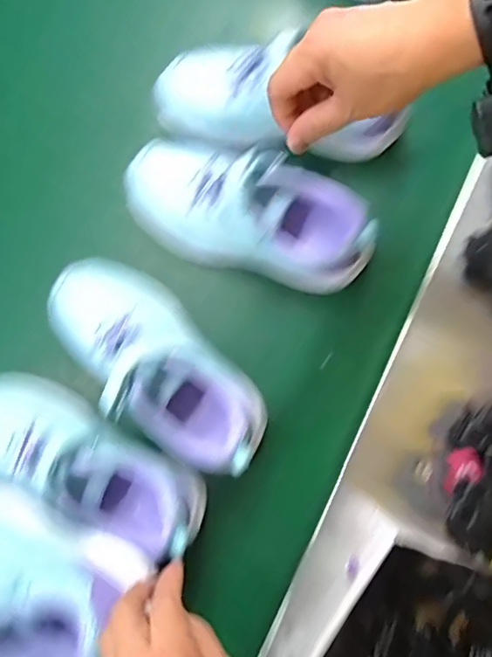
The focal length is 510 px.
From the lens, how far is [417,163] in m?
0.526

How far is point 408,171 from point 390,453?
39.8cm

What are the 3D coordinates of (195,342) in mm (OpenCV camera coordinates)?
(-48, 13, 488)

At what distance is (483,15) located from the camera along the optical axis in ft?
0.827

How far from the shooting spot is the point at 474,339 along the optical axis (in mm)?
738

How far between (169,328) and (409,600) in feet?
1.031

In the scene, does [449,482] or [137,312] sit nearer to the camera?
[449,482]

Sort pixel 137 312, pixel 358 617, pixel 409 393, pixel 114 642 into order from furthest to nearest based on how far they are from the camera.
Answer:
pixel 409 393 → pixel 137 312 → pixel 358 617 → pixel 114 642

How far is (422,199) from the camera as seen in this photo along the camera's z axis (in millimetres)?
542

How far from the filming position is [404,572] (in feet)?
1.435

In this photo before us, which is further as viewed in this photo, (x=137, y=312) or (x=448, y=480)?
(x=137, y=312)

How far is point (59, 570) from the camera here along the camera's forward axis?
0.412 metres

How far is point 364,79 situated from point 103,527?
0.397 meters

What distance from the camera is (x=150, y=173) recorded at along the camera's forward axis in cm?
49.0

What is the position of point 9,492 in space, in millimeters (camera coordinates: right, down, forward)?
(-219, 151, 472)

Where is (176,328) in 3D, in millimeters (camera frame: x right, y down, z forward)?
(-67, 0, 491)

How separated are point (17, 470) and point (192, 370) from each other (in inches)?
7.53

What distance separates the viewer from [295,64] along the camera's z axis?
0.310 m

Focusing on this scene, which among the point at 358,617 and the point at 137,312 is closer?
the point at 358,617

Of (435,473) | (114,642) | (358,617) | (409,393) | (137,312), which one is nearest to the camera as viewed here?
(114,642)

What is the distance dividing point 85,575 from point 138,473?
0.086 m

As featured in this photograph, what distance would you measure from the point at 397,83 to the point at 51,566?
431 millimetres

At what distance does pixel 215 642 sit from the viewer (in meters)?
0.311
